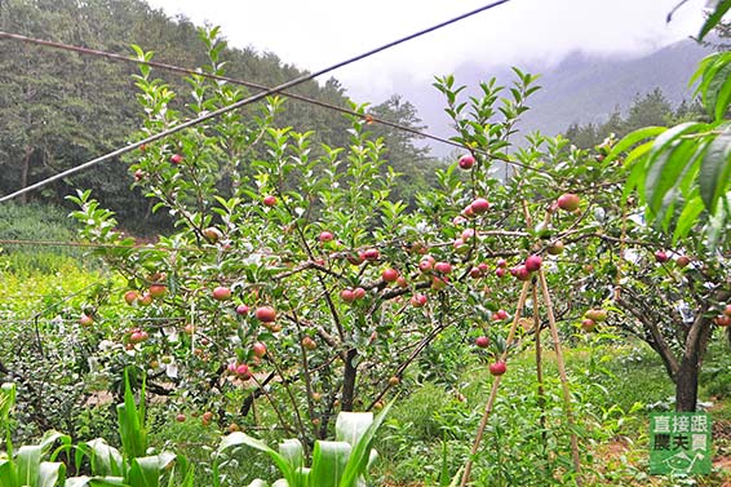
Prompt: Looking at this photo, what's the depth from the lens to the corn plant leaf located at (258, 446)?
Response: 221.8 centimeters

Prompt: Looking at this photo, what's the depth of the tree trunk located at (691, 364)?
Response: 485.5 centimeters

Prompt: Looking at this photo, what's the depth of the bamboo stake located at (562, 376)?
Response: 252.3 centimeters

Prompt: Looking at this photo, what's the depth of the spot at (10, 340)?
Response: 481.9 centimeters

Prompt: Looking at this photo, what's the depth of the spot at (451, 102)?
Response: 322.4 centimeters

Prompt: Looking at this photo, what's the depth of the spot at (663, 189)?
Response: 131.9 centimeters

